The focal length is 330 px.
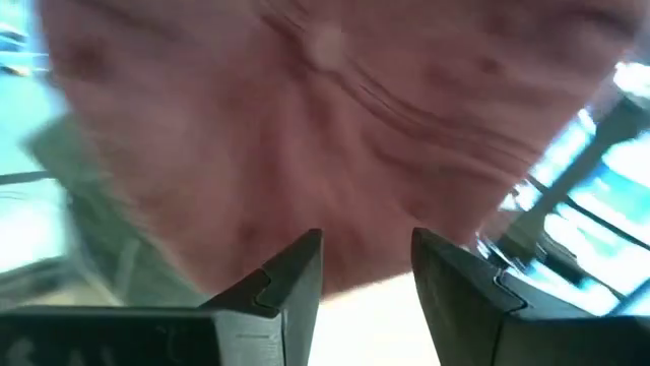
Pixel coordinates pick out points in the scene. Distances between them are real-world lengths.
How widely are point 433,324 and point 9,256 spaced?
0.290 meters

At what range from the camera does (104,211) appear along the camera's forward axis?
0.689 feet

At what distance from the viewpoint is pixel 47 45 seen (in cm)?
16.9

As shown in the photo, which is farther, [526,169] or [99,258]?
[99,258]

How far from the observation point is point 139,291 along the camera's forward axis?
21.4cm

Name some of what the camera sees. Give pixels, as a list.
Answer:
- hat (325,121)

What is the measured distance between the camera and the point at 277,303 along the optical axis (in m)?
0.065

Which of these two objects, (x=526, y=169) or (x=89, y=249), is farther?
(x=89, y=249)

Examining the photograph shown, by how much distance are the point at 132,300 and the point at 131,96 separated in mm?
131

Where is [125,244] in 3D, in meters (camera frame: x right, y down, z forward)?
(-0.130, 0.037, 0.209)

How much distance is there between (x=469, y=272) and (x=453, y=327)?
1.5cm

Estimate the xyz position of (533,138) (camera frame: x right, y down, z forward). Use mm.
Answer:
(89, -21, 141)

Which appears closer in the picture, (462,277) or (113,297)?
(462,277)

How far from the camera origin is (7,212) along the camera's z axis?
8.56 inches

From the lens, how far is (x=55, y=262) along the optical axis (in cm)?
26.2

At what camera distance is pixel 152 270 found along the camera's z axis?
21.3 centimetres

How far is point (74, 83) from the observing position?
172mm

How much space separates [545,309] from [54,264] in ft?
1.088
